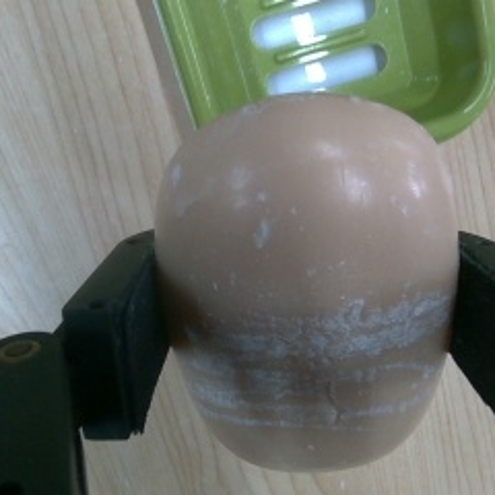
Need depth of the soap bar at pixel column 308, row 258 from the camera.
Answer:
About 2.5 inches
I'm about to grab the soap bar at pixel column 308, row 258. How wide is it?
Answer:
About 2.0 inches
